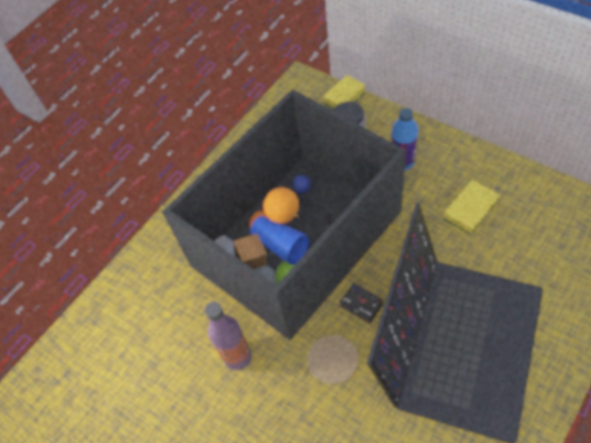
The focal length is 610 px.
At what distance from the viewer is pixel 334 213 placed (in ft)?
4.65

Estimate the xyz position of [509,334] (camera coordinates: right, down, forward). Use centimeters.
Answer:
(43.1, 22.7, 120.3)

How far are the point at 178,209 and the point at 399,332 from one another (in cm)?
49.5

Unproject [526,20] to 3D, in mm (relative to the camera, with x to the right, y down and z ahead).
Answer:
(524, -454, 1397)

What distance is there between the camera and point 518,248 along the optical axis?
1320 millimetres

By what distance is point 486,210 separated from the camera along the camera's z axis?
1.35m

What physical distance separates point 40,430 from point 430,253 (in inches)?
34.03

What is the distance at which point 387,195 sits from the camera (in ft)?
4.17

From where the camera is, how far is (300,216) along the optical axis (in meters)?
1.42

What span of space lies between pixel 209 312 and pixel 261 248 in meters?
0.20

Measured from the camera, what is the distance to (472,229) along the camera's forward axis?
1.33m

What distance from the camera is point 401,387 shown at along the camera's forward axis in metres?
1.15

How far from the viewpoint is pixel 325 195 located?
1450mm

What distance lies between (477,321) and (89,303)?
2.757 ft

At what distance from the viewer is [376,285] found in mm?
1308

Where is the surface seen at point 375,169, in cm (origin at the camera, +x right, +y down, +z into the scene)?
(17.5, -11.1, 133.0)

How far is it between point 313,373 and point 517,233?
0.55 meters
